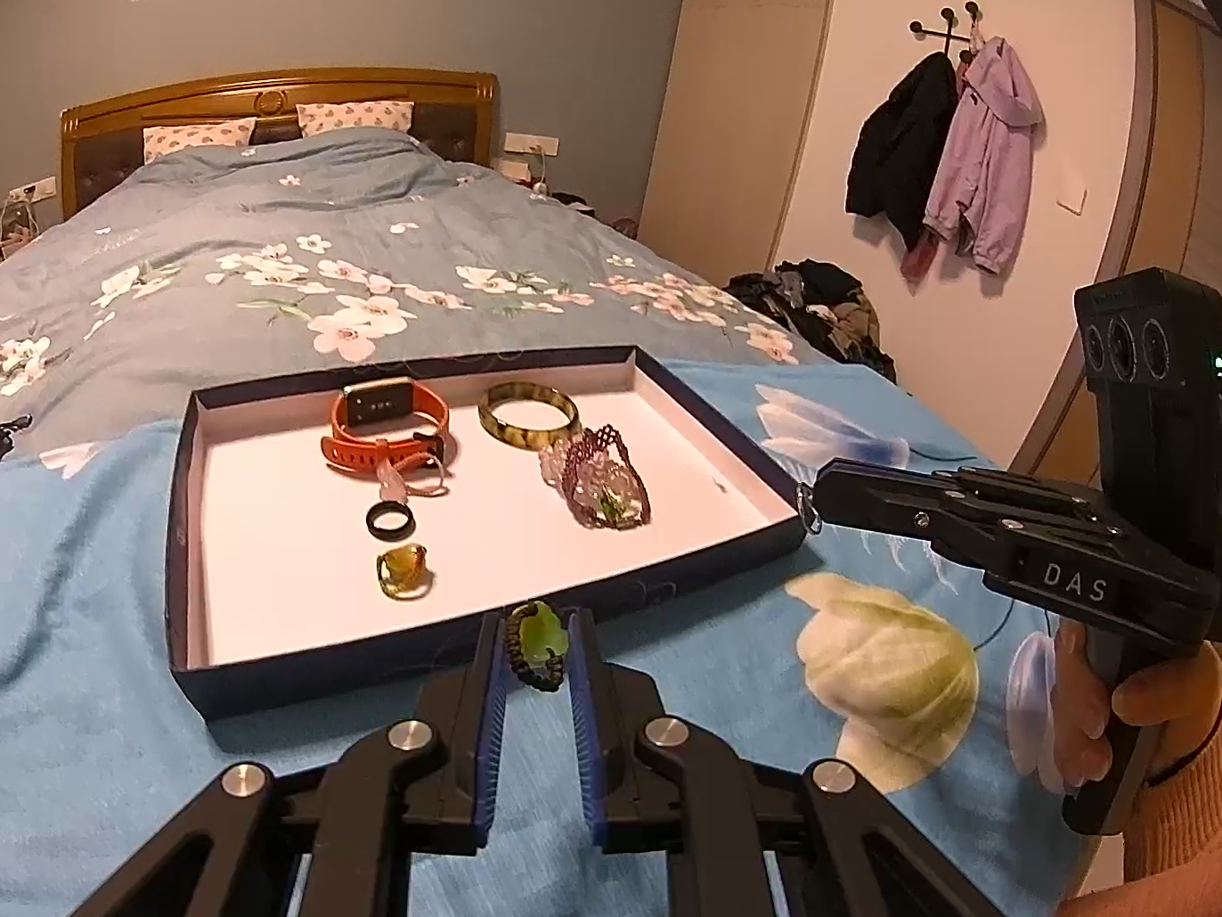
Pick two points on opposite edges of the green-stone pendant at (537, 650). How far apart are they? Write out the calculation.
Actual size ≈ 2.1 cm
Edge pixels: (537, 601), (537, 689)
Size in the image = 689 − 601 = 88 px
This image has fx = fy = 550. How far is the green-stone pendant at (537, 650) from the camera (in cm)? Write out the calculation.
Distance from the camera = focal length × actual size ÷ size in the image = 550 × 2.1 ÷ 88 = 13.1 cm
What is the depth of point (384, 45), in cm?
158.8
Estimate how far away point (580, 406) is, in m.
0.363
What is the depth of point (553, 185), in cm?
228.8
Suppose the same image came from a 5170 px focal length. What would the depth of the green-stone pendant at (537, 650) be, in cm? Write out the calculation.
Distance from the camera = focal length × actual size ÷ size in the image = 5170 × 2.1 ÷ 88 = 123.4 cm
